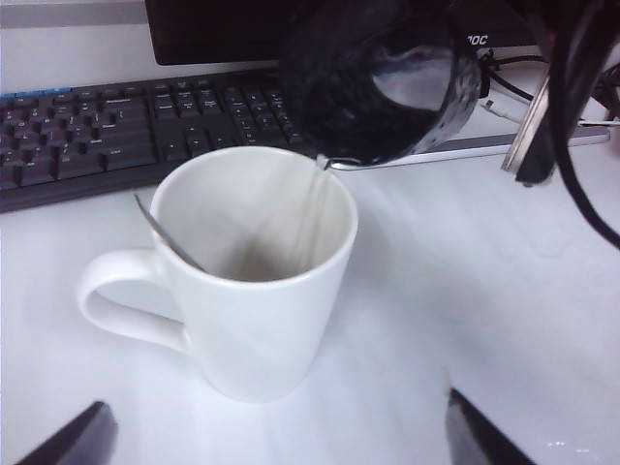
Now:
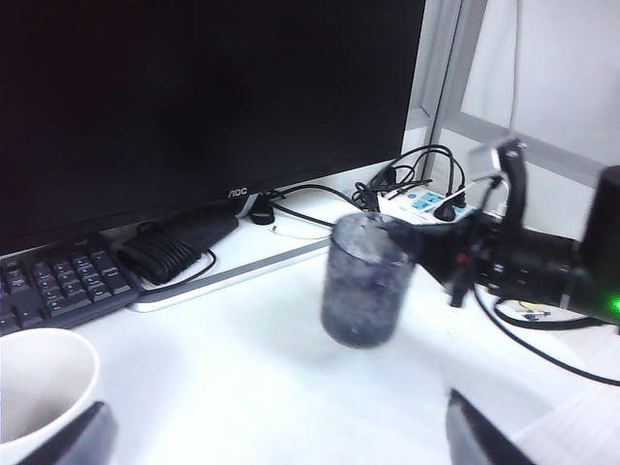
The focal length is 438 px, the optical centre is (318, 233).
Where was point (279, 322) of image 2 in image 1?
[497, 218]
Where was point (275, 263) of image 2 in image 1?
[492, 146]
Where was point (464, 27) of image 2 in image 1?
out of view
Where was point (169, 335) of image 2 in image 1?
[364, 202]
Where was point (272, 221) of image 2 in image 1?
[485, 95]
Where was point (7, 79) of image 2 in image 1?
out of view
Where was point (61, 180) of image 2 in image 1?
out of view
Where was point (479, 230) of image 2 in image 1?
moved
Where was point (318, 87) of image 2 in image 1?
out of view
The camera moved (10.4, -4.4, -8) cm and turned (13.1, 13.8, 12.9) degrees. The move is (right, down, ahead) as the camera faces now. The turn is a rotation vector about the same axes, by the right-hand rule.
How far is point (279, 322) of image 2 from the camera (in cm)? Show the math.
In image 1: (497, 218)
Lens distortion: small
Corrected for the turn = (497, 218) rotated by (-13.1, -13.8, -12.9) degrees = (388, 290)
Shift in x = 388 − 279 = 109 px
Pixels from centre = 388 − 318 = 70 px
Depth = (focal length × move right − pixels from centre × move ahead) ÷ shift = (438 × 10.4 − 70 × (-8)) ÷ 109 = (4555.2 − (-560)) ÷ 109 = 5115.2 ÷ 109 = 46.9 cm
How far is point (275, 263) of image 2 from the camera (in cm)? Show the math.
In image 1: (492, 146)
Lens distortion: small
Corrected for the turn = (492, 146) rotated by (-13.1, -13.8, -12.9) degrees = (366, 227)
Shift in x = 366 − 275 = 91 px
Pixels from centre = 366 − 318 = 48 px
Depth = (focal length × move right − pixels from centre × move ahead) ÷ shift = (438 × 10.4 − 48 × (-8)) ÷ 91 = (4555.2 − (-384)) ÷ 91 = 4939.2 ÷ 91 = 54.3 cm
